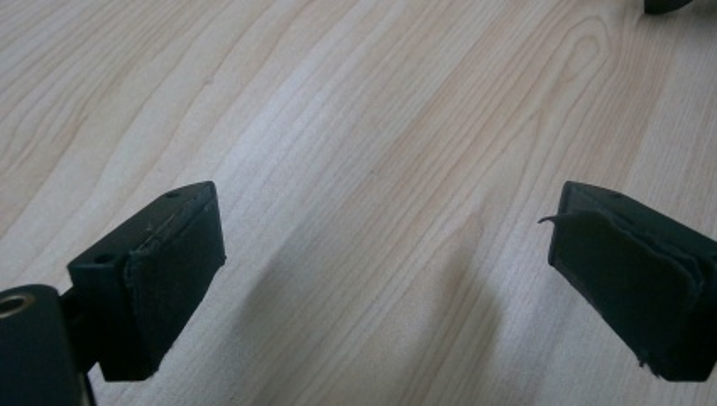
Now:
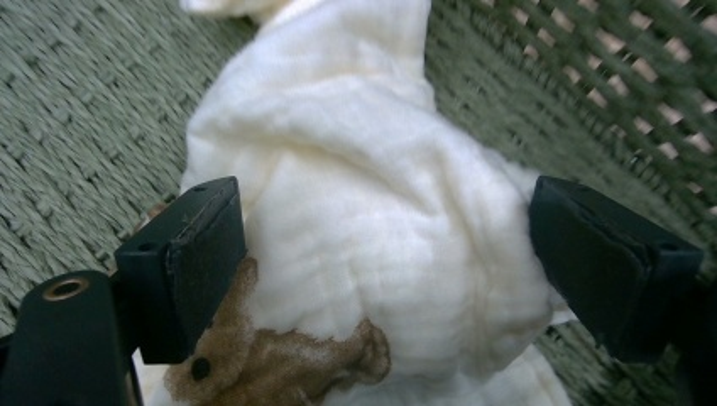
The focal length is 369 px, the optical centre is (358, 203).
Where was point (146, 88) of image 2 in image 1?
out of view
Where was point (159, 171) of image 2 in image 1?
out of view
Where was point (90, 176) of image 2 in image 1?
out of view
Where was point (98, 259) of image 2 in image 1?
out of view
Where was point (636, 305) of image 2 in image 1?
on the gripper
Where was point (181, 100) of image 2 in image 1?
out of view
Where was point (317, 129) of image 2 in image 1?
out of view
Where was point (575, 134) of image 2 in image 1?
out of view
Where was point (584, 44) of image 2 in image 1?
out of view
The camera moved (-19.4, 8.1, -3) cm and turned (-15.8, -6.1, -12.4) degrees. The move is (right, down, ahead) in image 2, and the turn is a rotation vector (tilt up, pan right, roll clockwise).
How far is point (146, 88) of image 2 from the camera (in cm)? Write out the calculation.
Match in image 1: out of view, so can't triangulate
Estimated depth ≈ 13.9 cm
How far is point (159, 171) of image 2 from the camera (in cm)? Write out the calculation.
Match in image 1: out of view, so can't triangulate
Estimated depth ≈ 13.5 cm
